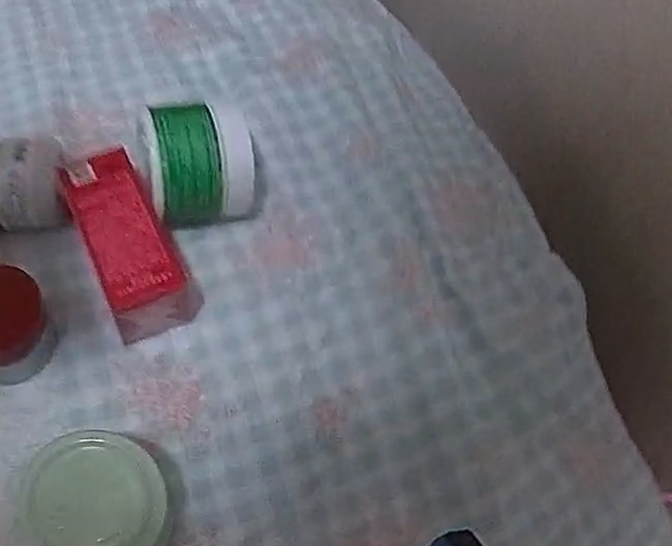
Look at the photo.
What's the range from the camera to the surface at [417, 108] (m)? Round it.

Roughly 0.41 m from the viewpoint.

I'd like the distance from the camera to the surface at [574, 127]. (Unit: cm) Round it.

Depth: 51 cm.

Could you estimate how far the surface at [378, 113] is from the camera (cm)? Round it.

Somewhere near 40 cm.

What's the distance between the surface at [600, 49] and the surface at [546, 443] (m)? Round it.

I'd say 0.32 m.

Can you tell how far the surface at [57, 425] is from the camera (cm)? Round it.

Around 27 cm.

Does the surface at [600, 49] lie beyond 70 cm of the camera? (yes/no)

No.

